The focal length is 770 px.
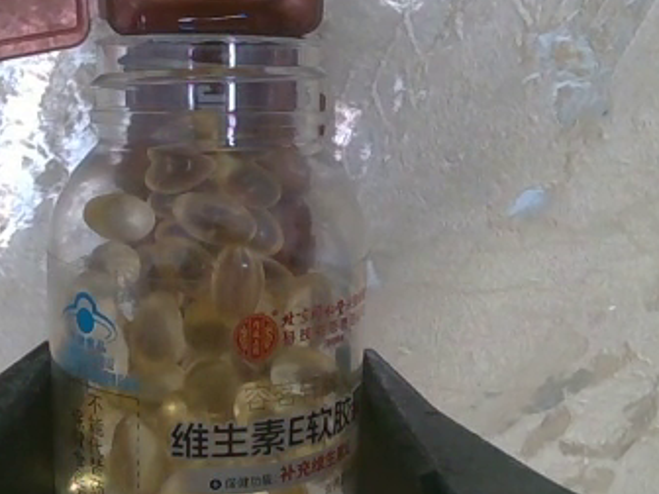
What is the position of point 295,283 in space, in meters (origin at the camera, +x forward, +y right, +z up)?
(0.108, -0.005, -0.005)

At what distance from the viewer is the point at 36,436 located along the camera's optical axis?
10.9cm

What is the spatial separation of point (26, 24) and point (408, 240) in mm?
101

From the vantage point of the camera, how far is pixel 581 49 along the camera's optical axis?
169 mm

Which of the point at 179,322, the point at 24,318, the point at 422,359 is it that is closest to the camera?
the point at 179,322

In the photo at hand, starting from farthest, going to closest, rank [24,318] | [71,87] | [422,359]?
[422,359] → [24,318] → [71,87]

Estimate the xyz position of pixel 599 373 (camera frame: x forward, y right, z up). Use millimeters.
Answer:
(214, 72, -34)

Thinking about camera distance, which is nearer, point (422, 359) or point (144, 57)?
point (144, 57)

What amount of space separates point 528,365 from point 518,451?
0.099 ft

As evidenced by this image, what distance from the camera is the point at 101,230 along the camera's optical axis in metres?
0.106

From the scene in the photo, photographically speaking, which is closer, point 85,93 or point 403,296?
point 85,93

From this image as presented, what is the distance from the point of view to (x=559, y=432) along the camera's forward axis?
0.729ft

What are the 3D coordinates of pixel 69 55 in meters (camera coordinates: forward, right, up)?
(0.153, -0.054, 0.040)

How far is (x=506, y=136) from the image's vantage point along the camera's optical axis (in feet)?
0.579

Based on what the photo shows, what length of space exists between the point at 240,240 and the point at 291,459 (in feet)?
0.106

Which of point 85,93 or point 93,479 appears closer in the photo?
point 93,479

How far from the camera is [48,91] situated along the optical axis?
0.156 m

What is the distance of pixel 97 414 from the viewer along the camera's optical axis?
10.7 cm

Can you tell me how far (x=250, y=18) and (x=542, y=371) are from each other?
0.127 m

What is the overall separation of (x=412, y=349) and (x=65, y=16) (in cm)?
12.0

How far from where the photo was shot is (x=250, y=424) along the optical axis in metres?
0.106

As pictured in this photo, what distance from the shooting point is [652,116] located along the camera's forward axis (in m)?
0.179
